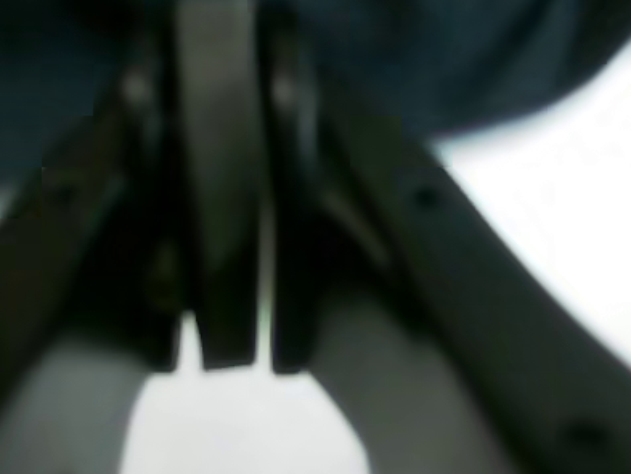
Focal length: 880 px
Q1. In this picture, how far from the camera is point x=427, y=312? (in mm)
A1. 71 mm

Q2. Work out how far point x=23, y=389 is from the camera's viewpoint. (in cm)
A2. 6.1 cm

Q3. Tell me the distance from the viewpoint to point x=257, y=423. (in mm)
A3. 179 mm

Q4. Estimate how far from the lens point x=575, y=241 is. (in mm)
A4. 209 mm

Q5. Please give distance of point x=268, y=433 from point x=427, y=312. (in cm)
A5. 11.6 cm

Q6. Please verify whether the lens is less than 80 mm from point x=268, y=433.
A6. no

